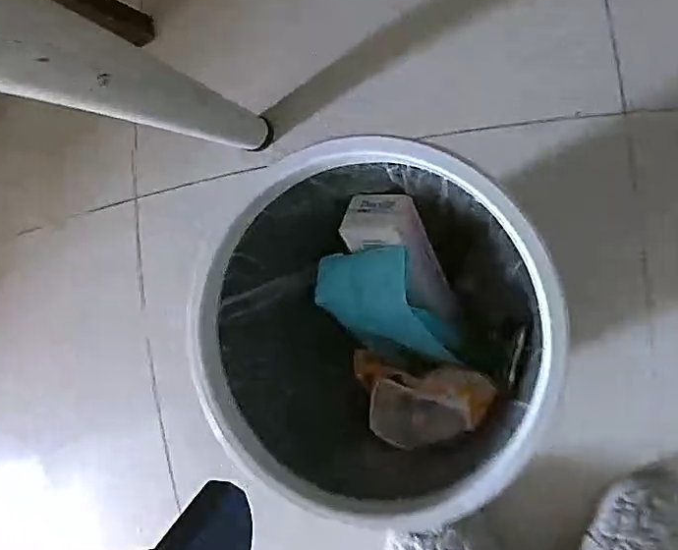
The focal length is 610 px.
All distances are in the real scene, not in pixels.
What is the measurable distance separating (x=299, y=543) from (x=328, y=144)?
1.625 ft

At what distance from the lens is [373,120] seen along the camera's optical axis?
25.19 inches

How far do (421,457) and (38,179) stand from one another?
70.4cm

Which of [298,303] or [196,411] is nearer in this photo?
[298,303]

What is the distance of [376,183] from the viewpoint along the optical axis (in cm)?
41.2

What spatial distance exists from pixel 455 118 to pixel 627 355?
0.298 meters

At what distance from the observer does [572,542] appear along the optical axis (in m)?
0.564

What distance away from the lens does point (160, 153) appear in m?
0.740

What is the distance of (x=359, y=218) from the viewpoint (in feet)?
1.416

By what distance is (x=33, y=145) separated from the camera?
0.833 meters

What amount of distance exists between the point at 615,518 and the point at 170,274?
56.6cm

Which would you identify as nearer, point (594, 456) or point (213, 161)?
point (594, 456)

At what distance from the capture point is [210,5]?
0.722 m

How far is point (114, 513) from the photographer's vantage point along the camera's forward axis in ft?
2.554

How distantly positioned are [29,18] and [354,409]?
37.6cm

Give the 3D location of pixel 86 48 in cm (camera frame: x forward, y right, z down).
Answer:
(38.0, -18.3, -15.4)

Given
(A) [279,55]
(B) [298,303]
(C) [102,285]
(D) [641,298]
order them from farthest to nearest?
1. (C) [102,285]
2. (A) [279,55]
3. (D) [641,298]
4. (B) [298,303]

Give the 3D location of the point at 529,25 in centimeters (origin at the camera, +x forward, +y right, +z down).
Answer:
(58.2, 18.5, -26.6)

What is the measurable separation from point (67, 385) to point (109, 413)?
0.291 feet

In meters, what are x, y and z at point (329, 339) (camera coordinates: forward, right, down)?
(0.496, -0.008, 0.052)

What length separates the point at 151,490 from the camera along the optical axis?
750 mm

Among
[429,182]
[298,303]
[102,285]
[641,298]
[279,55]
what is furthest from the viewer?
[102,285]
